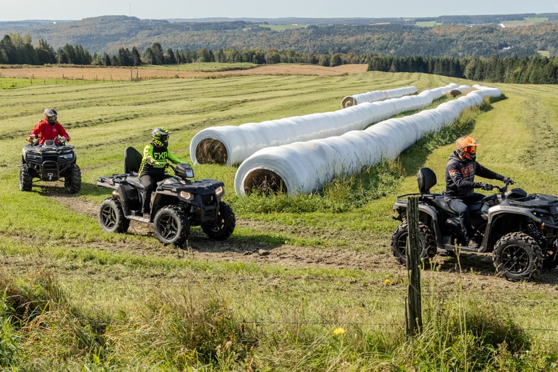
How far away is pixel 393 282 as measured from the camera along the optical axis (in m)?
10.6

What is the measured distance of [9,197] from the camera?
17385 mm

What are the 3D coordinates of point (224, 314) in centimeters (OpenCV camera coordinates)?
(-56, 130, 691)

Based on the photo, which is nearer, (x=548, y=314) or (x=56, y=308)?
(x=56, y=308)

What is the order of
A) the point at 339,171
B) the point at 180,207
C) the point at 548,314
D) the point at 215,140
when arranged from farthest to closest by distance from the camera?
the point at 215,140 > the point at 339,171 > the point at 180,207 > the point at 548,314

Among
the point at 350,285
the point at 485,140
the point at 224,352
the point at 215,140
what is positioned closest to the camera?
the point at 224,352

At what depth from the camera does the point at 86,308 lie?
7.75 meters

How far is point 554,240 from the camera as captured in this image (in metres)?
10.5

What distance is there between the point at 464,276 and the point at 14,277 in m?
6.64

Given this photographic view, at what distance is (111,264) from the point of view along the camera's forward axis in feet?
37.6

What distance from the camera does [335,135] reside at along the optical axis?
29.7 meters

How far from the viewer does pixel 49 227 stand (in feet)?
46.1

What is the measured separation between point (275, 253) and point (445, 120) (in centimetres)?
2297

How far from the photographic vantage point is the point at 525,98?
187 ft

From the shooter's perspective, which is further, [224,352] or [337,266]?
[337,266]

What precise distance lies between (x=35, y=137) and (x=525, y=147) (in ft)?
61.7

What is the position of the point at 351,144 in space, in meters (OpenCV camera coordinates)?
(2.19, -1.26, 20.18)

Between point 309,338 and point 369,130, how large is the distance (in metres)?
17.2

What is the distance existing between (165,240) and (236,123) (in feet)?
79.4

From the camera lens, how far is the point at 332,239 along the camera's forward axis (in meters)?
13.6

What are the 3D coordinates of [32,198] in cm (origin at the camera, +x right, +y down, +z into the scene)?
(-636, 31, 1744)

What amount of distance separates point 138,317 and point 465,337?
3291 mm

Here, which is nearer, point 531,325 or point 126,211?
point 531,325
